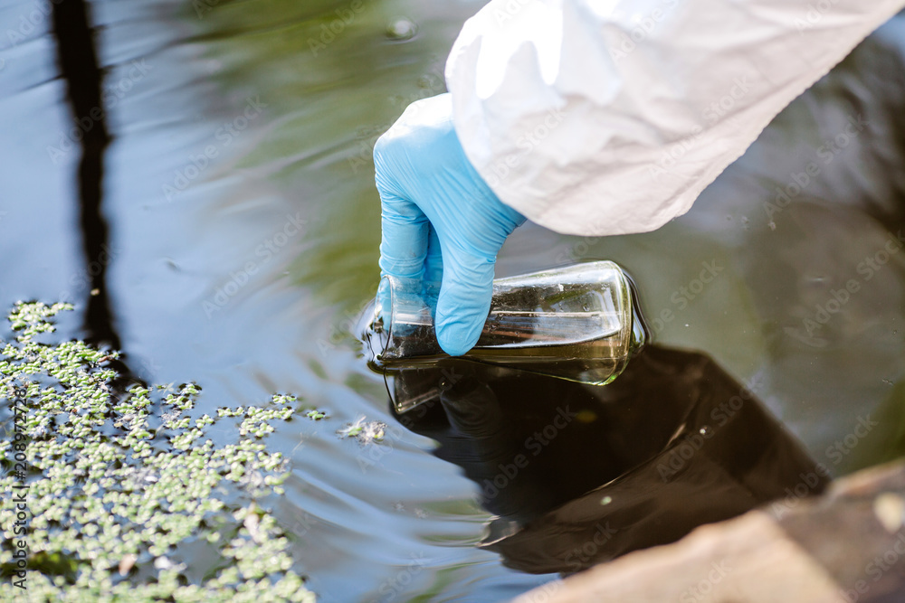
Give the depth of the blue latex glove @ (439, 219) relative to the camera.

400 millimetres

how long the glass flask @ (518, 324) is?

135 millimetres

